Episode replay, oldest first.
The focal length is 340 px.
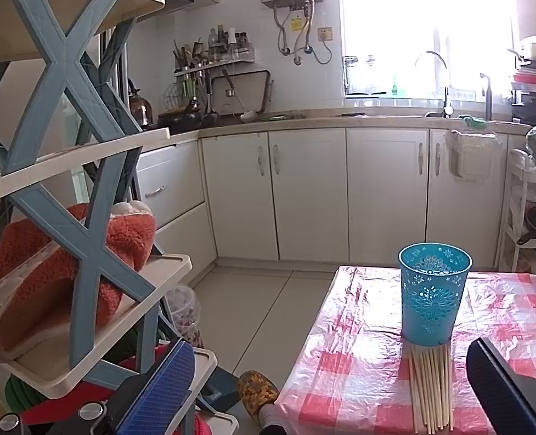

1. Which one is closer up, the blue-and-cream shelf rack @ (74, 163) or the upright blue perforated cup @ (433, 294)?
Between the upright blue perforated cup @ (433, 294) and the blue-and-cream shelf rack @ (74, 163), the nearer to the camera turns out to be the blue-and-cream shelf rack.
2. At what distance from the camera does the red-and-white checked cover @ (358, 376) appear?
The distance from the camera to the red-and-white checked cover @ (358, 376) is 488 mm.
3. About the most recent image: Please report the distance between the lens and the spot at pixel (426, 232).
The z-distance from the camera to the spot at pixel (426, 232) is 1461 mm.
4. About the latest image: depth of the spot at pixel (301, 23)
The camera sees the spot at pixel (301, 23) at a depth of 1838 mm.
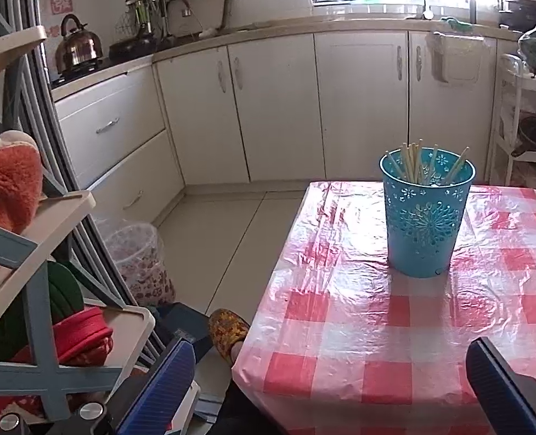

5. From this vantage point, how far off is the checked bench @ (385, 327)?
Measured from the camera, the checked bench @ (385, 327) is 386 mm away.
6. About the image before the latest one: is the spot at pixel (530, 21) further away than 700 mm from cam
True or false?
True.
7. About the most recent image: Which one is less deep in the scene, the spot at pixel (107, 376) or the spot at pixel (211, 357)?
In the depth comparison of the spot at pixel (107, 376) and the spot at pixel (211, 357), the closer one is the spot at pixel (107, 376).
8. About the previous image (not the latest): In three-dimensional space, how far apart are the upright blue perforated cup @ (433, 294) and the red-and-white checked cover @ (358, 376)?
The estimated distance from the red-and-white checked cover @ (358, 376) to the upright blue perforated cup @ (433, 294) is 183 mm.
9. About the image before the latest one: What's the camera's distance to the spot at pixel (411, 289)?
From the lens, the spot at pixel (411, 289) is about 514 mm away.
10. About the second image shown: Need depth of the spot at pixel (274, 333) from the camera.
The photo places the spot at pixel (274, 333) at a depth of 409 mm.
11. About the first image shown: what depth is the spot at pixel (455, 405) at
From where the picture was taken, the spot at pixel (455, 405) is about 382 mm away.
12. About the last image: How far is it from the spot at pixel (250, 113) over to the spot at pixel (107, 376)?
The 3D distance between the spot at pixel (250, 113) and the spot at pixel (107, 376) comes to 1337 mm.
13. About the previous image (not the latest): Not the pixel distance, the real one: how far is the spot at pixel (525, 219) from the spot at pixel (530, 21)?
The Euclidean distance from the spot at pixel (525, 219) to the spot at pixel (530, 21) measures 1325 mm.
